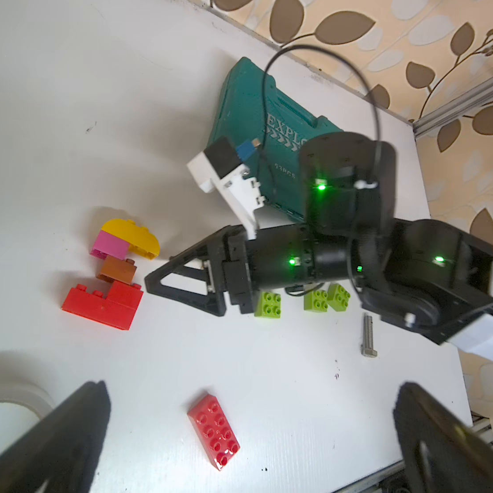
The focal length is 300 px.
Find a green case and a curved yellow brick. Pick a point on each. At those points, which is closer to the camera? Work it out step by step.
Green case: at (293, 124), depth: about 47.7 cm
Curved yellow brick: at (125, 229), depth: about 31.7 cm
Comparison: 31.7 < 47.7
Answer: curved yellow brick
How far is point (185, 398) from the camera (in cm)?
33.5
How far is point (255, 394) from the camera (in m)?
0.382
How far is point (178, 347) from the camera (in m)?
0.344
